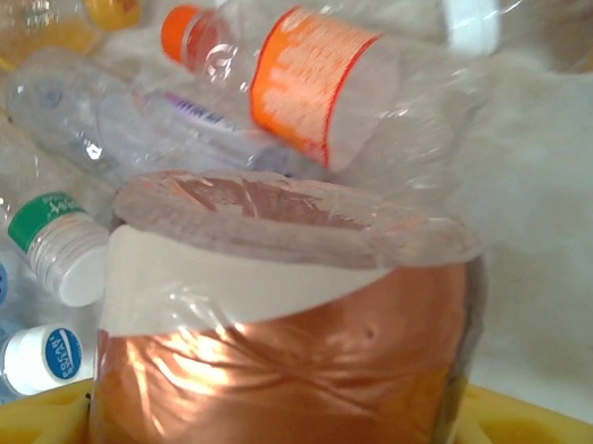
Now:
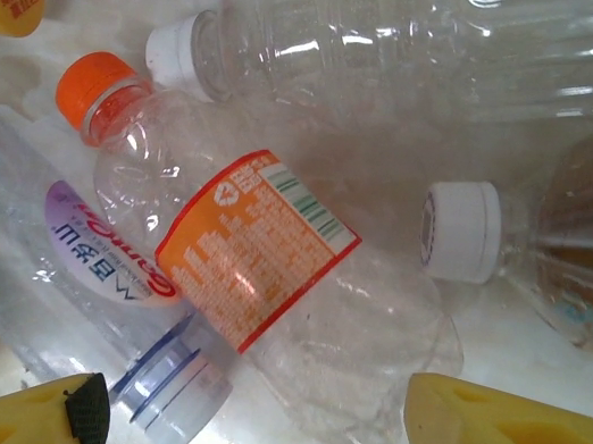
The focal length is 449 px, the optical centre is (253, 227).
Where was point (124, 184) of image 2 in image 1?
[218, 68]
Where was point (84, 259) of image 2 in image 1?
[200, 114]
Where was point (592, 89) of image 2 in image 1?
out of view
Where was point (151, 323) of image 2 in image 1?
[256, 146]
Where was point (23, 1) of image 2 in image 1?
[129, 1]
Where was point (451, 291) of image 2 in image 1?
[488, 97]
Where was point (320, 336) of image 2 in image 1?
[381, 82]
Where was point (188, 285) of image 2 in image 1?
[278, 100]
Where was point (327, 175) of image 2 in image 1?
hidden
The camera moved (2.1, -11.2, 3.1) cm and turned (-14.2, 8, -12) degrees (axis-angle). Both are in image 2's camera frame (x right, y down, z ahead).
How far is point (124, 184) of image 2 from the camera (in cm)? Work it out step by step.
In image 1: (218, 68)
Lens distortion: small
Corrected for the turn = (218, 68) rotated by (14.2, -8, 12) degrees = (197, -88)
Shift in y = -88 - 184 = -272 px
Pixels from centre = -88 - 227 = -315 px
Depth = (focal length × move down - pixels from centre × move ahead) / shift = (449 × (-11.2) - (-315) × 3.1) / (-272) = (-5028.8 - (-976.5)) / (-272) = -4052.3 / (-272) = 14.9 cm
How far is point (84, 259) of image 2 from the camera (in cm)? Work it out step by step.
In image 1: (200, 114)
Lens distortion: small
Corrected for the turn = (200, 114) rotated by (14.2, -8, 12) degrees = (167, -36)
Shift in y = -36 - 259 = -295 px
Pixels from centre = -36 - 227 = -263 px
Depth = (focal length × move down - pixels from centre × move ahead) / shift = (449 × (-11.2) - (-263) × 3.1) / (-295) = (-5028.8 - (-815.3)) / (-295) = -4213.5 / (-295) = 14.3 cm
